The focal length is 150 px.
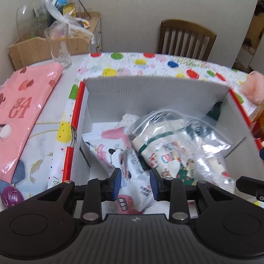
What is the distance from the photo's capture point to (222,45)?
3.310ft

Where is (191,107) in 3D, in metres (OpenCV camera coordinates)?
(0.117, -0.049, 0.284)

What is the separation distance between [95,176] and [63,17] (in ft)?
2.061

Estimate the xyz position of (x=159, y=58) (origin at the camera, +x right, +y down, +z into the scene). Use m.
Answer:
(0.091, -0.254, 0.474)

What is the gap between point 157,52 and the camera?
3.504ft

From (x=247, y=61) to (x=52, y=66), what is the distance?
3.000m

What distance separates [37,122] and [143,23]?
100.0 centimetres

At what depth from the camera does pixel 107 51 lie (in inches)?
41.62

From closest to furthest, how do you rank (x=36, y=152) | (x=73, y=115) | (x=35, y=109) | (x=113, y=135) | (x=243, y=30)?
(x=73, y=115) < (x=113, y=135) < (x=36, y=152) < (x=35, y=109) < (x=243, y=30)

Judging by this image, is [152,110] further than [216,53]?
No

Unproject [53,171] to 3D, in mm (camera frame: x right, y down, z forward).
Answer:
(-140, 70, 236)

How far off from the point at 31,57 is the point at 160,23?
0.898 metres

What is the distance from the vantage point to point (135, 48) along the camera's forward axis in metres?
1.057

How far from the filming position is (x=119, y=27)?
899 millimetres

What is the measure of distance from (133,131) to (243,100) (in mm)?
409

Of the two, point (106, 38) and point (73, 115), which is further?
point (106, 38)

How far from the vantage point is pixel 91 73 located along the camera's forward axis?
1.322 ft

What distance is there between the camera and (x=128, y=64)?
437 millimetres

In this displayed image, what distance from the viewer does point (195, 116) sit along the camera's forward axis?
0.295m

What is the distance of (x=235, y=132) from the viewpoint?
0.763 ft

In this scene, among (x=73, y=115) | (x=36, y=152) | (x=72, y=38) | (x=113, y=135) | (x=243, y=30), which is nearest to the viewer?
(x=73, y=115)

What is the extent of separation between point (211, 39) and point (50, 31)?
42.77 inches

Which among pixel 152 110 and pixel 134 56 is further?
pixel 134 56
